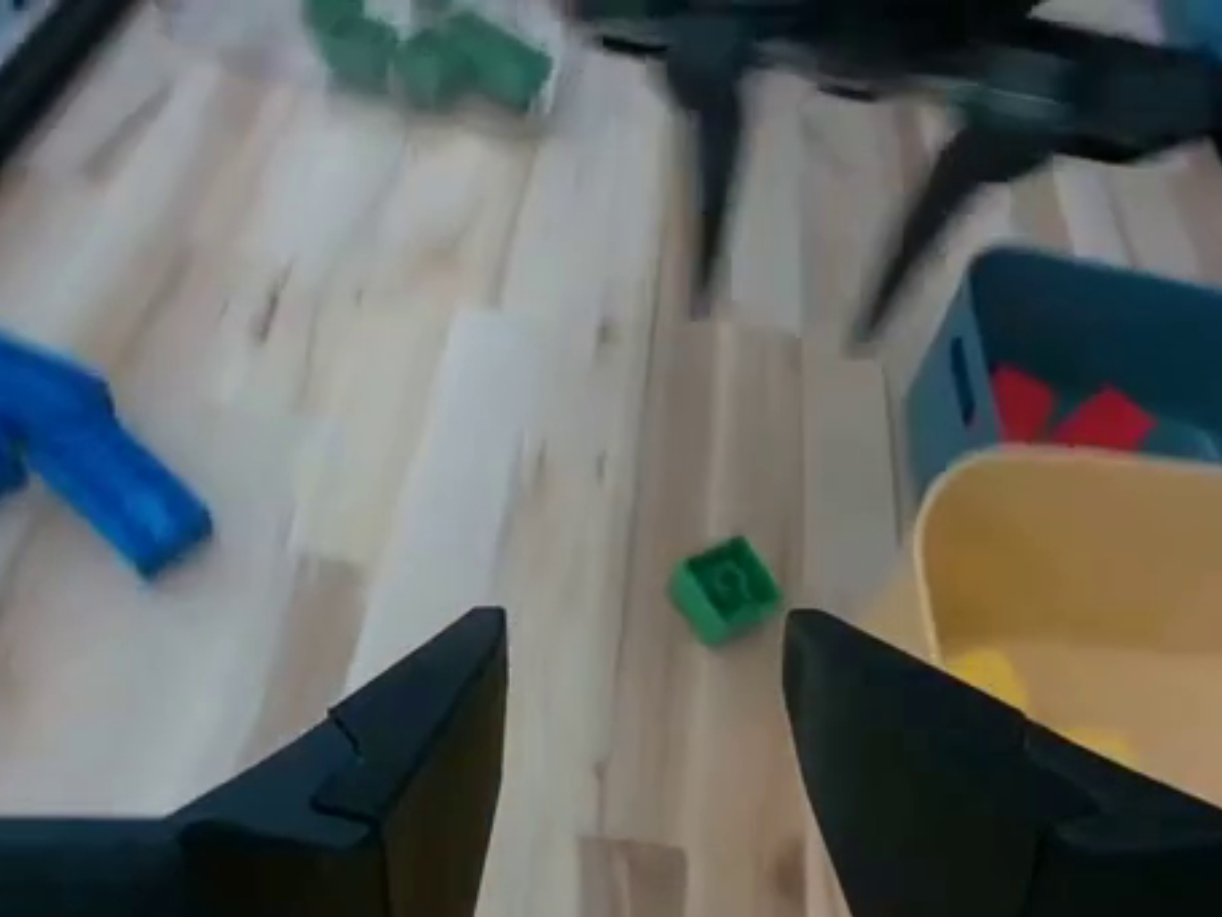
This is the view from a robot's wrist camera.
I'd like to know the width of the green block @ [724, 588]. (Unit: mm)
37
I'd like the distance from the camera to the green block @ [724, 588]. (Unit: mm)
343
